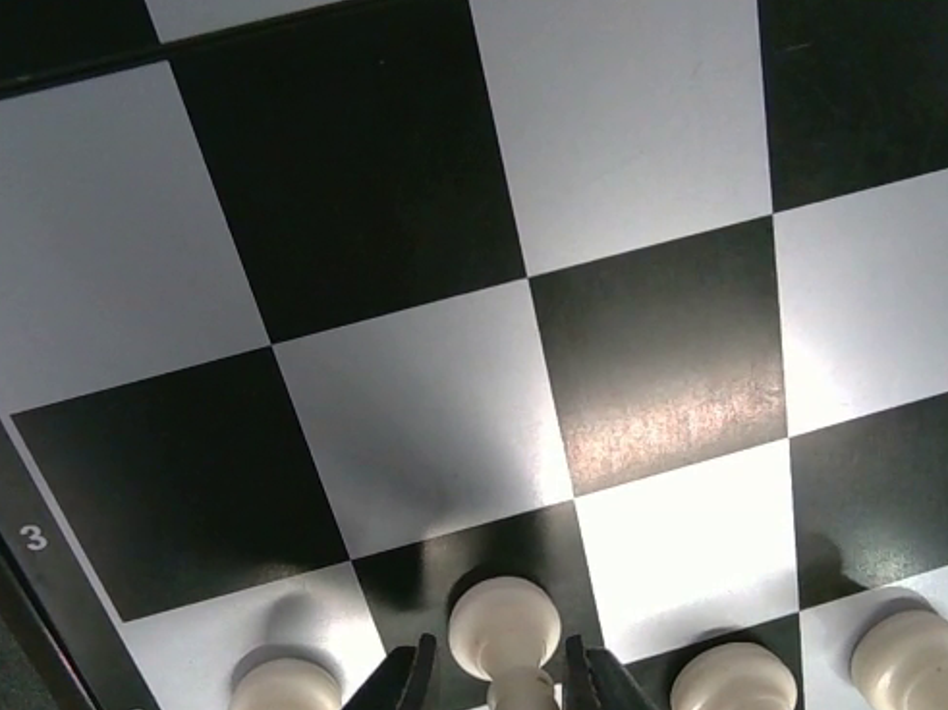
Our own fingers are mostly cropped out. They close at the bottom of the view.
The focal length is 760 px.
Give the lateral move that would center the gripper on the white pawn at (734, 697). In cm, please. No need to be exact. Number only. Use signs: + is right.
3
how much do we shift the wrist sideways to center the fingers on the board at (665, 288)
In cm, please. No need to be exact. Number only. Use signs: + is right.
2
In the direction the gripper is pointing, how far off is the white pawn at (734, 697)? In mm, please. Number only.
12
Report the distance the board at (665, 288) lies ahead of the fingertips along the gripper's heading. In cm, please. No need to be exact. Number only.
2
